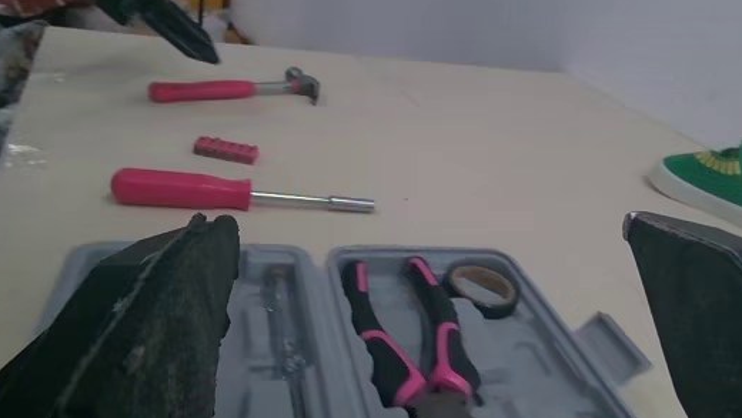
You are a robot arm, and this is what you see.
Q: Does the width of the black tape roll @ column 487, row 278 exceed 9cm? (Y/N)
A: N
Q: Quick one: depth of the tool case @ column 547, row 374? (Unit: centimeters) Just the number.
A: 26.6
